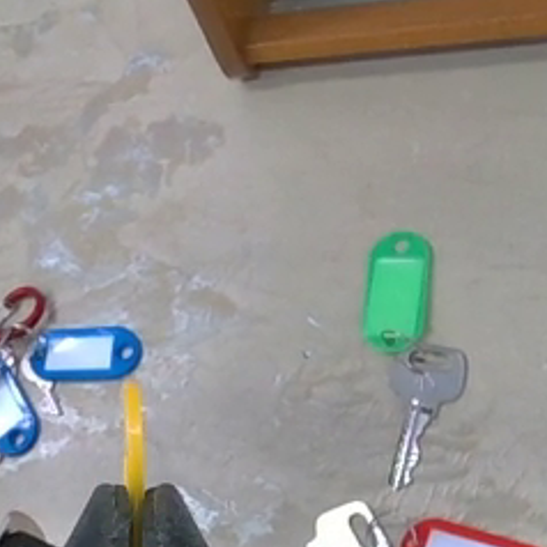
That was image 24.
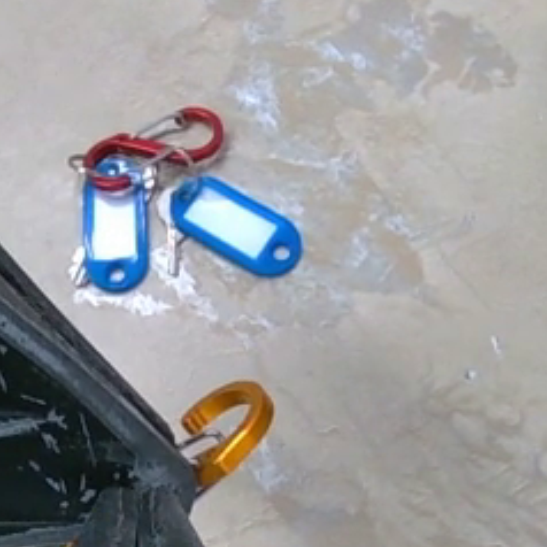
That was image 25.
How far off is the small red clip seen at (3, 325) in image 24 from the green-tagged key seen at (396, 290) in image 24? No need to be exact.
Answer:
7 inches
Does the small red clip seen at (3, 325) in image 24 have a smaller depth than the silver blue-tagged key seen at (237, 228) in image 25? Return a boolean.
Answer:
false
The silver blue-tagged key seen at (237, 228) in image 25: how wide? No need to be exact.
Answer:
1 inch
